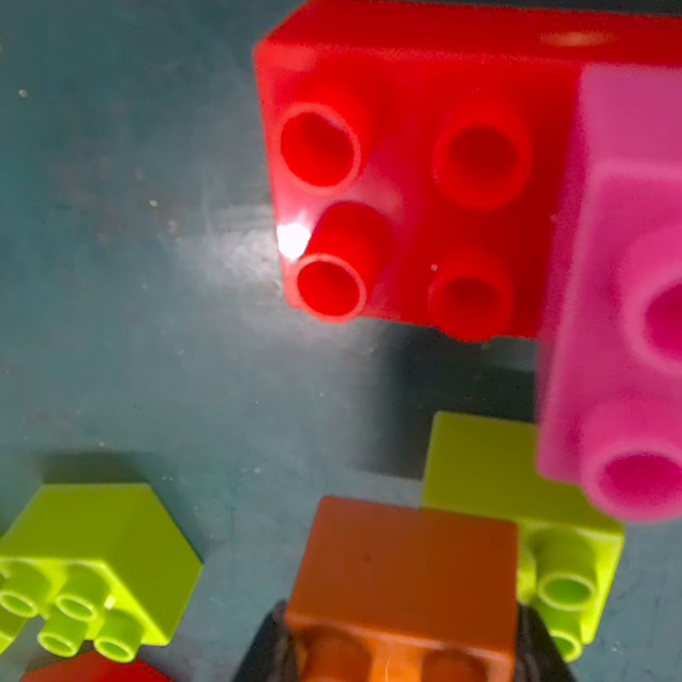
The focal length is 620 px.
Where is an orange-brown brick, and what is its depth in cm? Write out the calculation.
Location: (400, 610)
Endpoints: (287, 623), (513, 657)
Span in the image = √((513 − 287)² + (657 − 623)²) = 229 px
Physical span ≈ 3.0 cm
Distance from the camera = focal length × physical span / span in the image = 620 × 3.0 / 229 = 8.1 cm
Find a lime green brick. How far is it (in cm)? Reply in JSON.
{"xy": [479, 479], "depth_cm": 10.0}
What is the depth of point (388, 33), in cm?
6.6
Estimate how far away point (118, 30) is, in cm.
8.6
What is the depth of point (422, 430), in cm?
11.8
